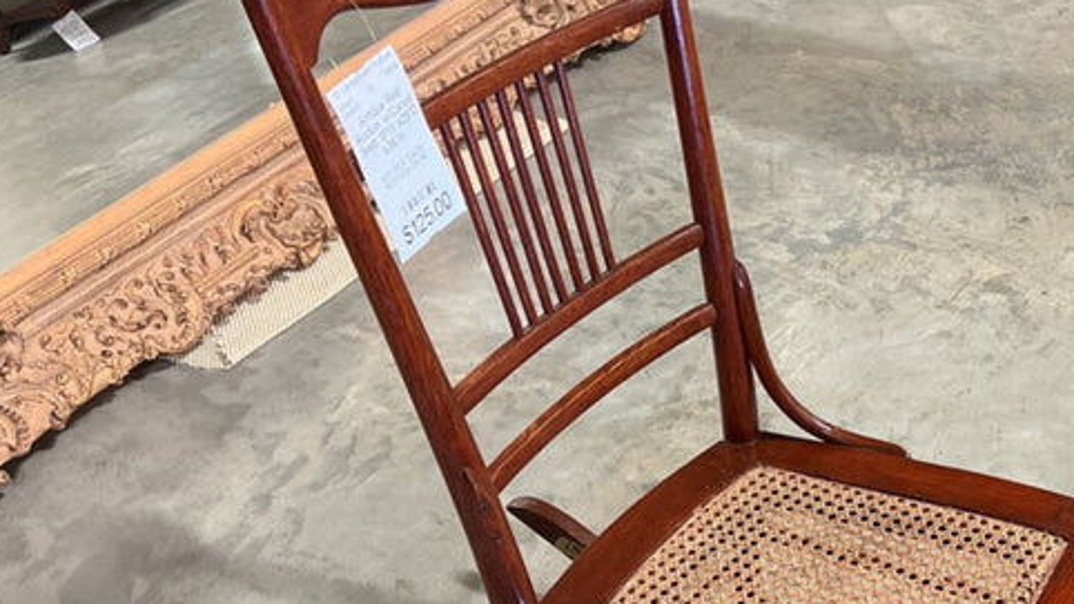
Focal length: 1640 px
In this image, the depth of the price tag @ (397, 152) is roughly one hundred eight centimetres.
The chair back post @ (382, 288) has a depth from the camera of one hundred seven centimetres.
